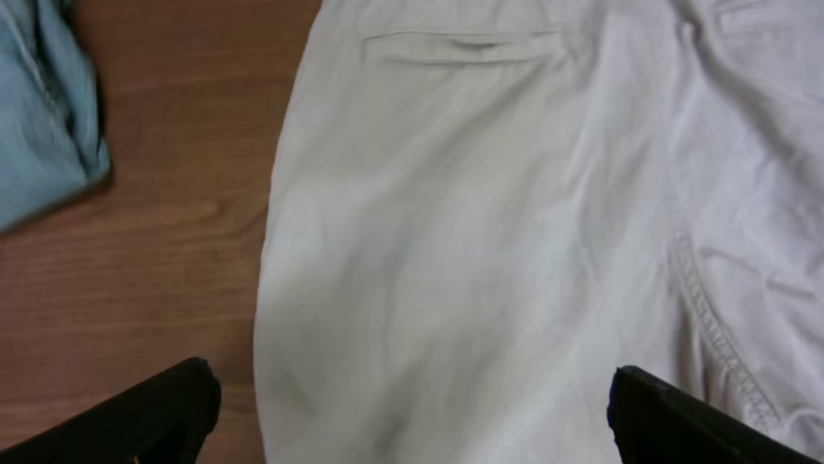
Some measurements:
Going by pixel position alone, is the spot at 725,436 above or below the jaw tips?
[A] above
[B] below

B

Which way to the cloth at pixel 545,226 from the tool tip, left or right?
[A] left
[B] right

B

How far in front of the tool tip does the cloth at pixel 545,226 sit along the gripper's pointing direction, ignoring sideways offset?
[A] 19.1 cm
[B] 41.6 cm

A

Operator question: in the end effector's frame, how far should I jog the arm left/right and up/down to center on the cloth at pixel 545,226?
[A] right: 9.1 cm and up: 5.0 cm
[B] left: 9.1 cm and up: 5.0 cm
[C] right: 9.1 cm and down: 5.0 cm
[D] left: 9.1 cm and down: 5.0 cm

C

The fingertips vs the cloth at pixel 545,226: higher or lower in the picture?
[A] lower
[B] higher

A

